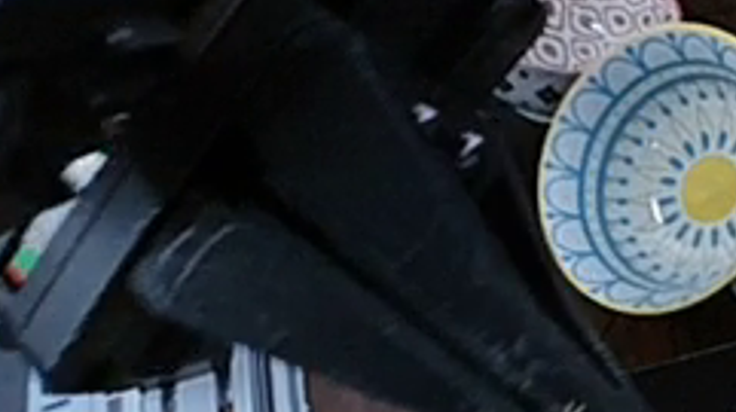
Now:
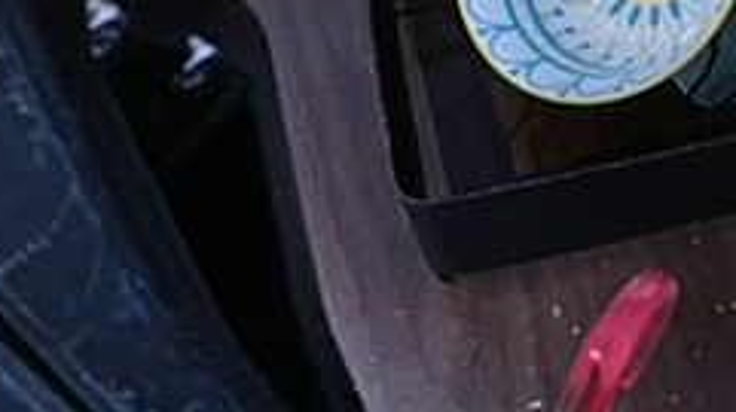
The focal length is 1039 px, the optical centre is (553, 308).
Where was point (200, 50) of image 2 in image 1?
moved
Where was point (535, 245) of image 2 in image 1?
out of view
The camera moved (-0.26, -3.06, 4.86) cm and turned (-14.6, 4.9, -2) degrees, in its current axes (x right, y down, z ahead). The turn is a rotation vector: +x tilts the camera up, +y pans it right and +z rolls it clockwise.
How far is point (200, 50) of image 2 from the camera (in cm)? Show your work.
Match in image 1: it moved, so can't triangulate
Depth by eye ≈ 10.4 cm
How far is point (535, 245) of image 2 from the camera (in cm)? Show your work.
Match in image 1: out of view, so can't triangulate
Depth by eye ≈ 35.1 cm
